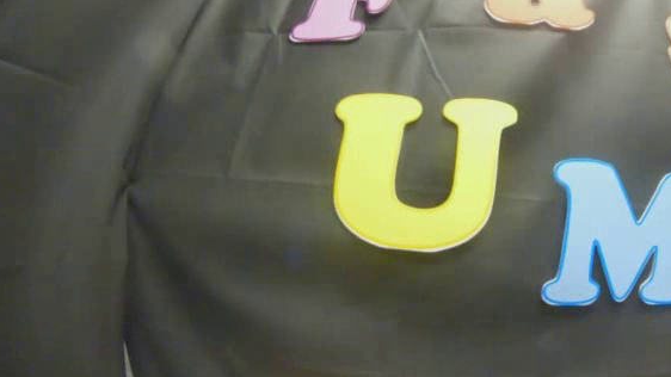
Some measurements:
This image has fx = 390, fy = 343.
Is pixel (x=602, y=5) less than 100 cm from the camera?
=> Yes.
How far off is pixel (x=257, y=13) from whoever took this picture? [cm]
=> Looks like 89.8 cm.
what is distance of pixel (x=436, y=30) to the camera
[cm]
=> Depth: 74.4 cm.
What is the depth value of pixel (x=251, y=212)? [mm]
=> The depth is 780 mm.
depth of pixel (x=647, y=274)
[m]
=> Maybe 0.536 m.
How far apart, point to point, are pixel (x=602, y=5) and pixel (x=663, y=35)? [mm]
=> ~165 mm
